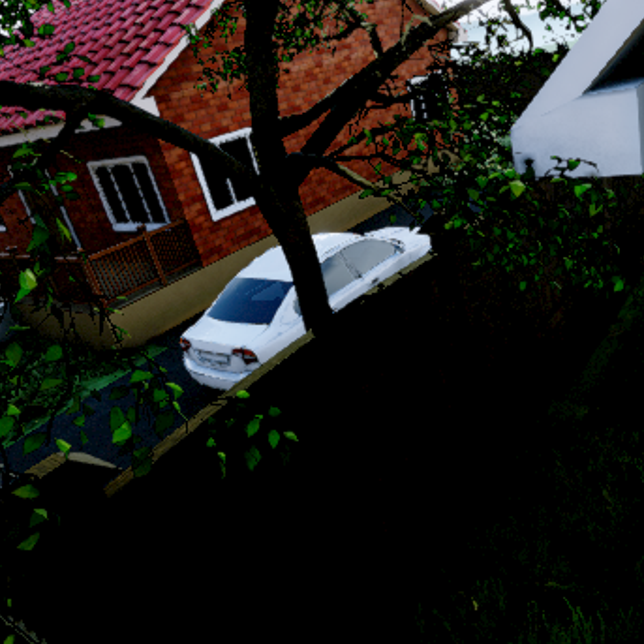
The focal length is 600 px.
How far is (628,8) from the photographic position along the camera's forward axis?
1772 millimetres

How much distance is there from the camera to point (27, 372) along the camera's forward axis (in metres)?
10.9

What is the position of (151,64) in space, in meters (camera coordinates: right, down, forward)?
(-2.70, -4.22, 10.17)

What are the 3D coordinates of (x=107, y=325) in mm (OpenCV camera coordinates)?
(-3333, 14, 10374)

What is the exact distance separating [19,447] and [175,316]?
10.9 ft

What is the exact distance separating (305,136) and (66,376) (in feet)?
39.5

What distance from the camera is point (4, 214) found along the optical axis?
16098 mm

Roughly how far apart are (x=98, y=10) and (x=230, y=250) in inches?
281

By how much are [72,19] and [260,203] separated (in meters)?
14.3

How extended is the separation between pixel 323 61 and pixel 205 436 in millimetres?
11976

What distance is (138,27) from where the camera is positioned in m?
11.8

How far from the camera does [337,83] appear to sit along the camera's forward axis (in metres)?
13.5

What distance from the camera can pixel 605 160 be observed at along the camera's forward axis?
6.69ft

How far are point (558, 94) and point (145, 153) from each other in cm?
1002

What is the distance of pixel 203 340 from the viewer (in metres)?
7.60

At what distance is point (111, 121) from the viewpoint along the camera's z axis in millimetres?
10107

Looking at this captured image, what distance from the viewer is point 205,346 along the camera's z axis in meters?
7.59

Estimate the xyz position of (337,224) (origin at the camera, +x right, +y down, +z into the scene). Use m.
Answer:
(0.42, -2.30, 13.95)
